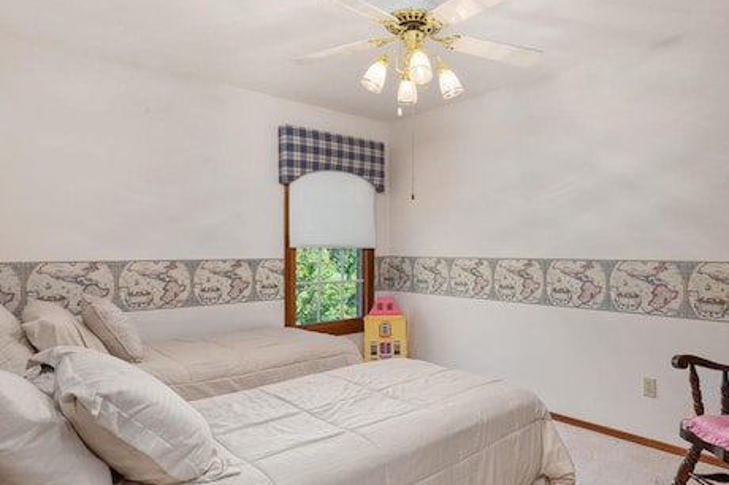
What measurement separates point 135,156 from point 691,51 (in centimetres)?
361

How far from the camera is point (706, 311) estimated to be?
8.57ft

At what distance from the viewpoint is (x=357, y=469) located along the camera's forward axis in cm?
148

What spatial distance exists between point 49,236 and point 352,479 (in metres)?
2.67

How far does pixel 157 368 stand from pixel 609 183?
2.98 m

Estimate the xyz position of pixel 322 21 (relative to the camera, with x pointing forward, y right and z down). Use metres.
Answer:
(2.67, -0.21, -1.19)

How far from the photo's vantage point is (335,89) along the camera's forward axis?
152 inches

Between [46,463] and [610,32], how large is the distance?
313cm

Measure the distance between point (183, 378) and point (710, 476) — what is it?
278 cm

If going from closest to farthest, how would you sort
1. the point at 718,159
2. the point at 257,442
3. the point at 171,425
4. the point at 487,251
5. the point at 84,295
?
1. the point at 171,425
2. the point at 257,442
3. the point at 718,159
4. the point at 84,295
5. the point at 487,251

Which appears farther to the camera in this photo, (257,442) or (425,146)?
(425,146)

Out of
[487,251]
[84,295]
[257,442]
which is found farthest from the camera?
[487,251]

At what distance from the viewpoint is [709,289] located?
8.54ft

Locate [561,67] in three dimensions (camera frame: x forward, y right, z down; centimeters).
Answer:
(324, 138, -122)

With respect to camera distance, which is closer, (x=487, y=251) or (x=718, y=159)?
(x=718, y=159)

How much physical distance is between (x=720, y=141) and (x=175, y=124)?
3556 mm

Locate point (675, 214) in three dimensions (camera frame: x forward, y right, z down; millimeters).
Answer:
(2755, 1909, -171)

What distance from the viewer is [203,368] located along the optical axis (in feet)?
9.17

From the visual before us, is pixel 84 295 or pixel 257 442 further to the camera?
pixel 84 295

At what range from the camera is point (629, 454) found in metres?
2.74

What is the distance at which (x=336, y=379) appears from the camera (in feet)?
7.59

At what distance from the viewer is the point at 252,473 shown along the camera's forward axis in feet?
4.65

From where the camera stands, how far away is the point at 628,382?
9.72ft
